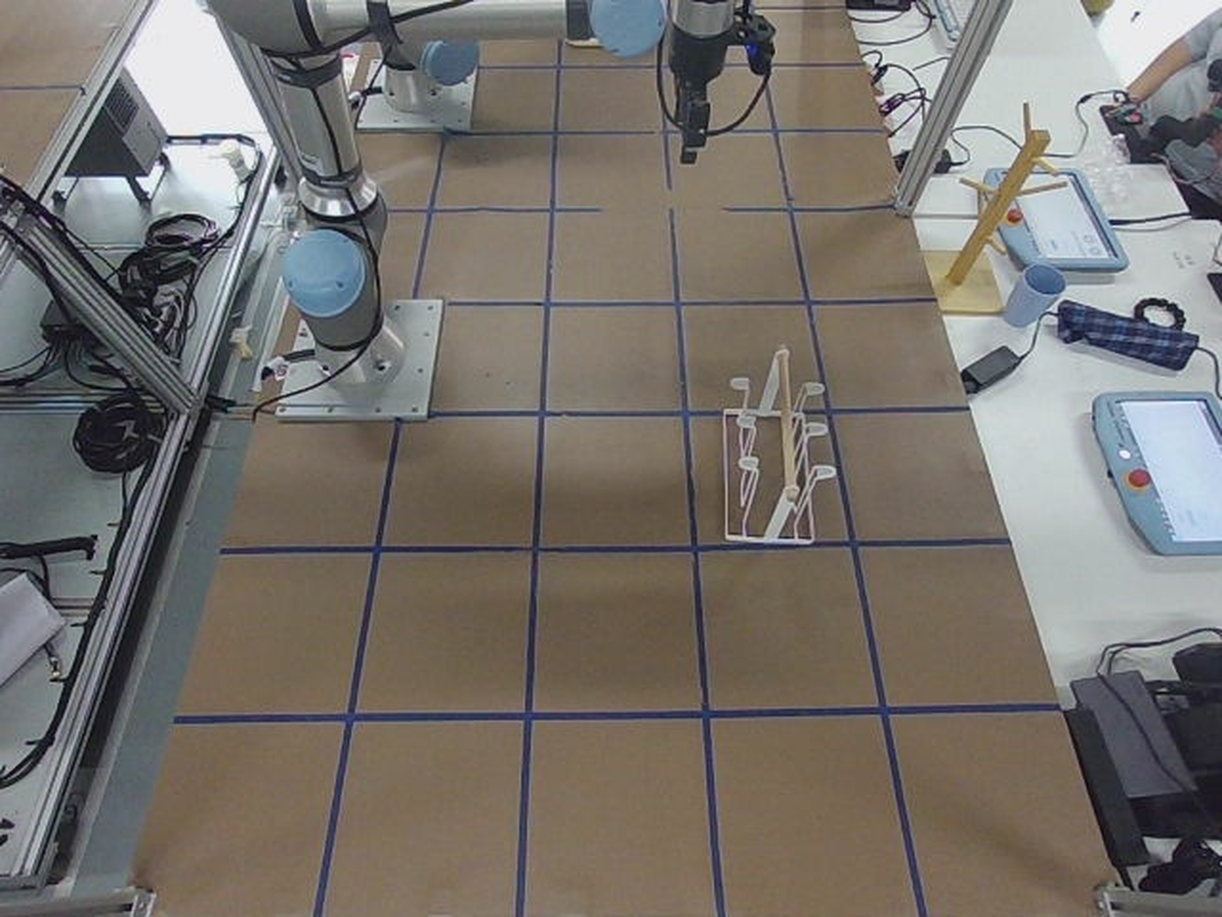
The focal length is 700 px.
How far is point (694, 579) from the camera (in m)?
1.036
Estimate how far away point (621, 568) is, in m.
1.048
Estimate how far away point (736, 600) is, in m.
1.023
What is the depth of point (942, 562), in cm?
104.5
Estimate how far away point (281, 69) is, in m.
0.883
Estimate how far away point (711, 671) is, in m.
0.973
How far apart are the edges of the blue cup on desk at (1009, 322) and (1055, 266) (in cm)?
12.4
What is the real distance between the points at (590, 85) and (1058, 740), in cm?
154.1
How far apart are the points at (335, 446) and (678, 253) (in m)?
0.720
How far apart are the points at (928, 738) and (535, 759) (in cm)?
51.7
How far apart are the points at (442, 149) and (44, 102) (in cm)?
89.4
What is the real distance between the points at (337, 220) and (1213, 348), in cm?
158.3
